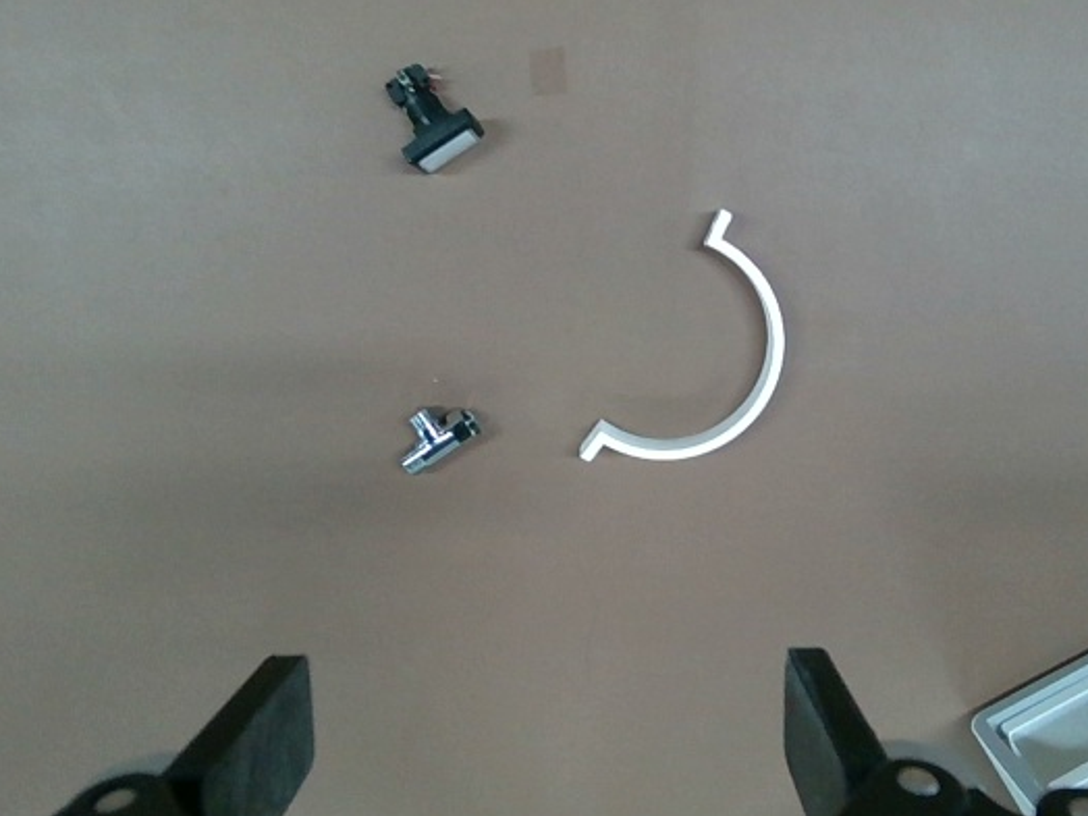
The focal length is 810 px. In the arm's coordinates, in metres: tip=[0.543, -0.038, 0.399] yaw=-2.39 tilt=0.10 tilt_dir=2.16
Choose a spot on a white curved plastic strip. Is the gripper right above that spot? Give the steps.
White curved plastic strip: at (607, 434)
Where the gripper would land: (596, 348)
Error right in the picture ≈ 0.007 m
Error up in the picture ≈ -0.058 m
Picture right, in the arm's axes = (cos(yaw), sin(yaw)) = (cos(-2.39), sin(-2.39)) = (-0.731, -0.683)
Picture up, in the arm's axes = (-sin(yaw), cos(yaw)) = (0.683, -0.731)
Move = error right × picture right + error up × picture up = 0.007 × (-0.731, -0.683) + (-0.058) × (0.683, -0.731) = (-0.045, 0.038) m
Target = tip + move = (0.543, -0.038) + (-0.045, 0.038) = (0.498, 0.000) m
Length of the move = √((-0.045)² + 0.038²) = 0.059 m
Lined up (within 0.02 m)? 0.059 ≥ 0.02, so no
